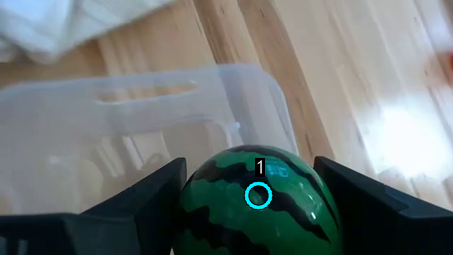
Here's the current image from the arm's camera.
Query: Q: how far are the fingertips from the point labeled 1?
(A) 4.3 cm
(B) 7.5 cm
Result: (A)
